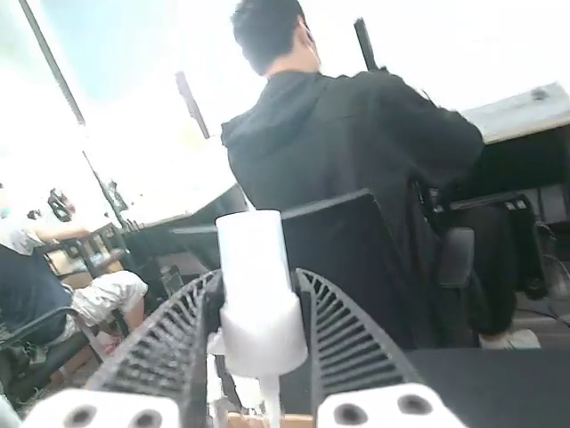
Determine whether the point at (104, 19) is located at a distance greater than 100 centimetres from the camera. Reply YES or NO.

YES

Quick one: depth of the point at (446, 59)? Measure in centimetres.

151.2 centimetres

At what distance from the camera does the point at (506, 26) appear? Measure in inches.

55.1 inches

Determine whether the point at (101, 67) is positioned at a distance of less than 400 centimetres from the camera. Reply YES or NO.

YES

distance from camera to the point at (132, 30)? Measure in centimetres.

217.1 centimetres

